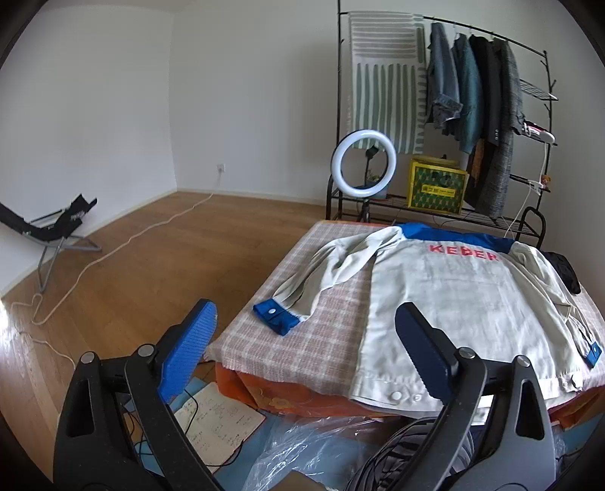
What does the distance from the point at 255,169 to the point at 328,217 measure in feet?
3.20

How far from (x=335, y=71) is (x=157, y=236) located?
1.73m

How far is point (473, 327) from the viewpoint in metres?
0.34

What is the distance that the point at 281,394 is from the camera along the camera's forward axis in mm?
409

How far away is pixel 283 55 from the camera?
4.632 ft

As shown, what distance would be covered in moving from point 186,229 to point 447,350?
5.486 feet

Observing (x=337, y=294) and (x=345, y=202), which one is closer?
(x=337, y=294)

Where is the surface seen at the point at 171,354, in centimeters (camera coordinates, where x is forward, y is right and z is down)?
(6.6, -4.8, 4.2)

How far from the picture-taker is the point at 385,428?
41.7 cm

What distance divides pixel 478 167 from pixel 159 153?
2.86 meters

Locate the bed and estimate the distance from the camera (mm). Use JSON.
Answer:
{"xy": [332, 340], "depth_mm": 384}

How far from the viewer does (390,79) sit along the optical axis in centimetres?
96.6

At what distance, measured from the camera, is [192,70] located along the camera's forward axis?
171.9 cm

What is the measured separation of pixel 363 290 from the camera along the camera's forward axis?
49.6 cm

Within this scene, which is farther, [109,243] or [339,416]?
[109,243]

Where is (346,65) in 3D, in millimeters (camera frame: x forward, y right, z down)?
(1045, 241, -987)

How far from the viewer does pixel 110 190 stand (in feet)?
5.46
